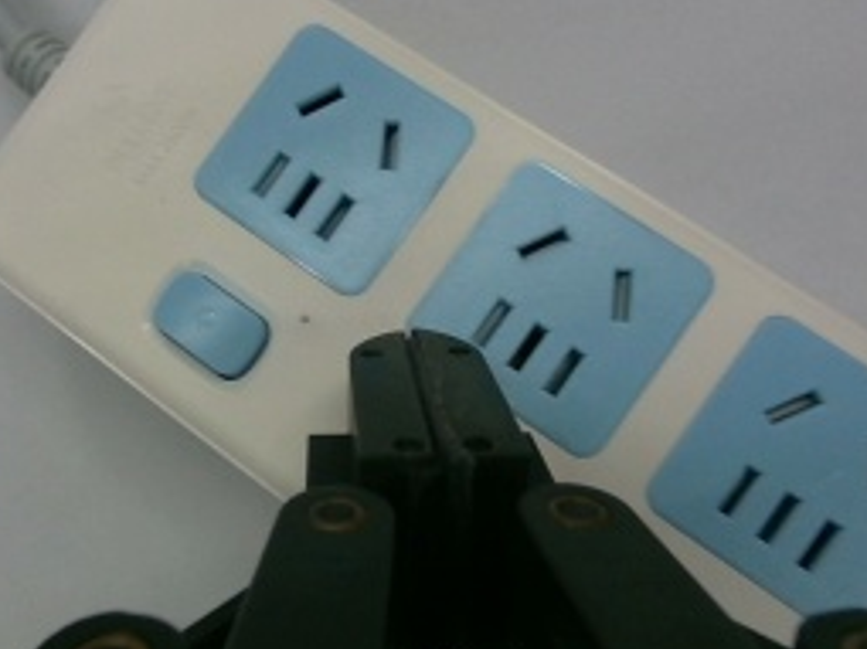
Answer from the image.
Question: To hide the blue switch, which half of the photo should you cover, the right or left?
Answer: Left.

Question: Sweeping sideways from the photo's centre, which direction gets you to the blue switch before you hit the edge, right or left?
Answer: Left.

